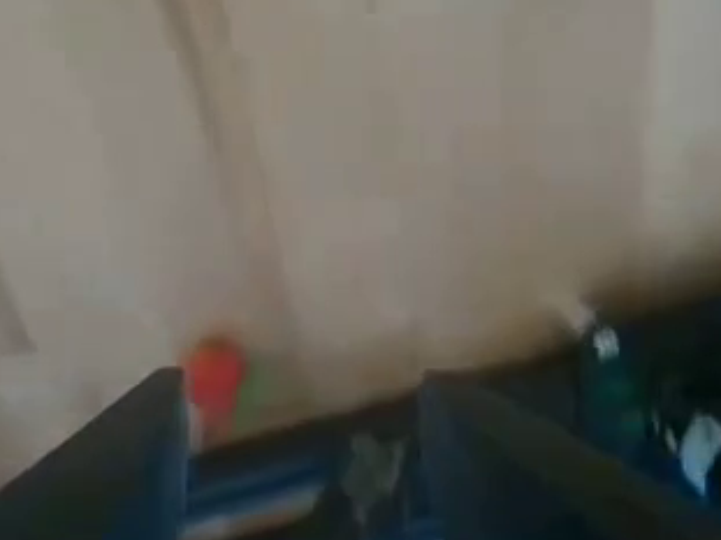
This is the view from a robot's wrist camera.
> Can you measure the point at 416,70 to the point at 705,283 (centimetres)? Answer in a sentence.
A straight line from the point at 416,70 to the point at 705,283 would be 16.5 cm long.
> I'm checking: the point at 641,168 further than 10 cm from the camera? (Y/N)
Y
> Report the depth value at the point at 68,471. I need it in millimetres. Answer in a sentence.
The camera sees the point at 68,471 at a depth of 67 mm.
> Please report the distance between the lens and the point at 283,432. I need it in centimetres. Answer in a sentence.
The estimated depth of the point at 283,432 from the camera is 30.6 cm.
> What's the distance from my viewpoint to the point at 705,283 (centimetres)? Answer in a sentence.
The point at 705,283 is at a depth of 33.5 cm.
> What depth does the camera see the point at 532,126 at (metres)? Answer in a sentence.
From the viewpoint of this photo, the point at 532,126 is 0.276 m away.
